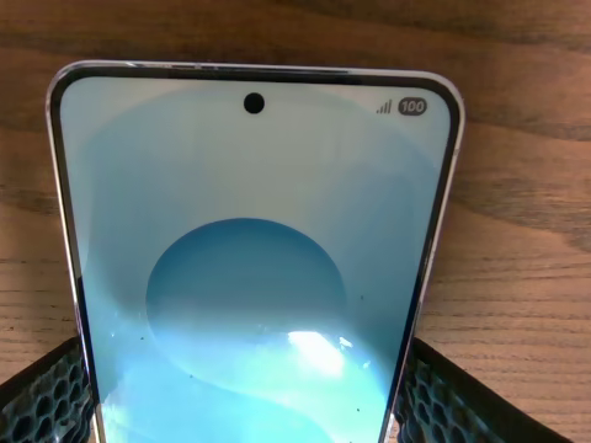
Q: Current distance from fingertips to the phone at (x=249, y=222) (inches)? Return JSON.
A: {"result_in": 1.6}
